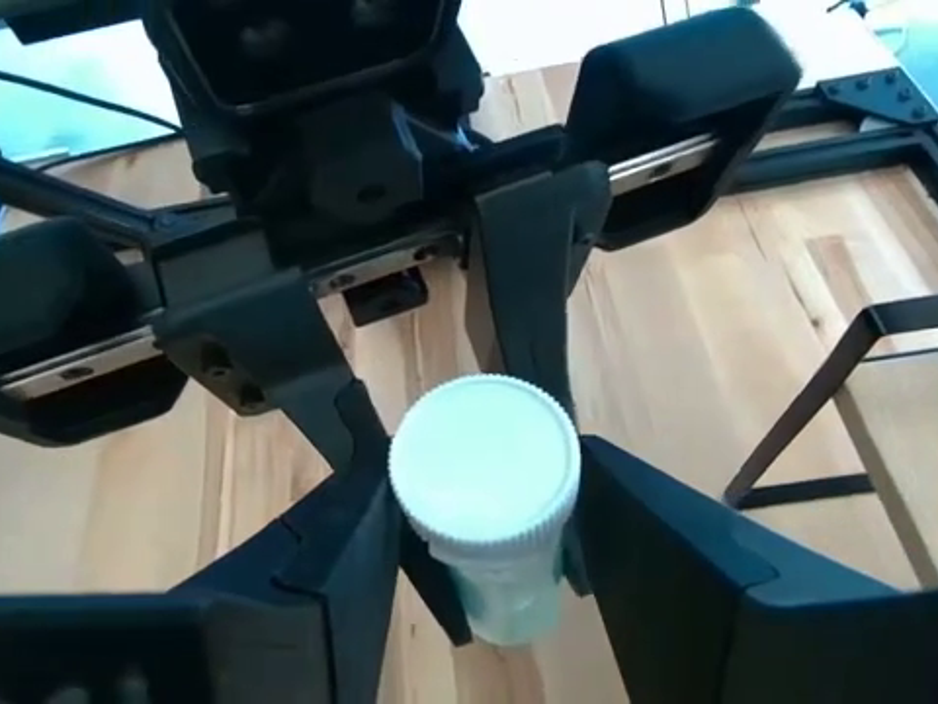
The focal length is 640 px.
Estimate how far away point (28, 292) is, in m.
0.11
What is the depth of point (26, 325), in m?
0.11
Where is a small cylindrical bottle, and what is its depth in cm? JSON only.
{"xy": [487, 446], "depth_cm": 8.9}
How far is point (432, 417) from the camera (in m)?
0.09
